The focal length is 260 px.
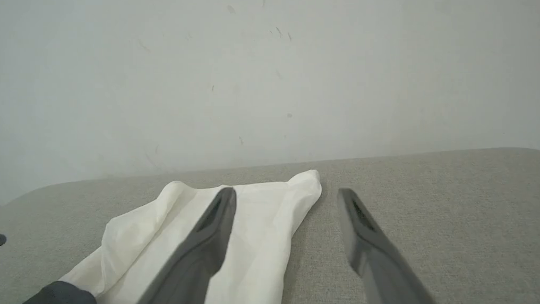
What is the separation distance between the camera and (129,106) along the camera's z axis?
24.75 inches

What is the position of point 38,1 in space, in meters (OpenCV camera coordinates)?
(-0.465, -0.303, 0.538)

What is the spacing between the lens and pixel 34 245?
0.37 m

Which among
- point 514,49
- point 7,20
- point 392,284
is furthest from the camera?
point 7,20

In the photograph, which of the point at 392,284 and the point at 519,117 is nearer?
the point at 392,284

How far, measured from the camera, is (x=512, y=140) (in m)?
0.48

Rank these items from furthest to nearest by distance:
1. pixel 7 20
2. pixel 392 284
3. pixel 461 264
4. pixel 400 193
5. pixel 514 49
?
pixel 7 20
pixel 514 49
pixel 400 193
pixel 461 264
pixel 392 284

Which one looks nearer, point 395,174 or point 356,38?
point 395,174

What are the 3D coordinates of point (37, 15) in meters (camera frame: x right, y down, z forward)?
(-0.478, -0.281, 0.554)

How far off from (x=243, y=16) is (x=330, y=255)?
1.384 ft

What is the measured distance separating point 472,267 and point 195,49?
54.0 centimetres

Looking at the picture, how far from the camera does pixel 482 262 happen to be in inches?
8.29

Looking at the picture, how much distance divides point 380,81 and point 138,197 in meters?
0.47

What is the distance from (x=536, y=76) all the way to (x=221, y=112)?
59.8cm

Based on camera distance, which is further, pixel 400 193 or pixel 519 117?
pixel 519 117

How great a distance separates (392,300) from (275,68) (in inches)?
19.42

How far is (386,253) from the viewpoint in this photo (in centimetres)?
6.9

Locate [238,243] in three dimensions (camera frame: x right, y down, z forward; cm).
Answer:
(-3.5, 10.1, 28.7)

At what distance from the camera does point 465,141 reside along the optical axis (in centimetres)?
50.1

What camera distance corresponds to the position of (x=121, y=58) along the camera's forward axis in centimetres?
56.8

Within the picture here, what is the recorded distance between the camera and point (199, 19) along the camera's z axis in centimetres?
49.4

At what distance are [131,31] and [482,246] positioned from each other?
64.9cm

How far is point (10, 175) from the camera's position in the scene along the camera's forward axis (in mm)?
873
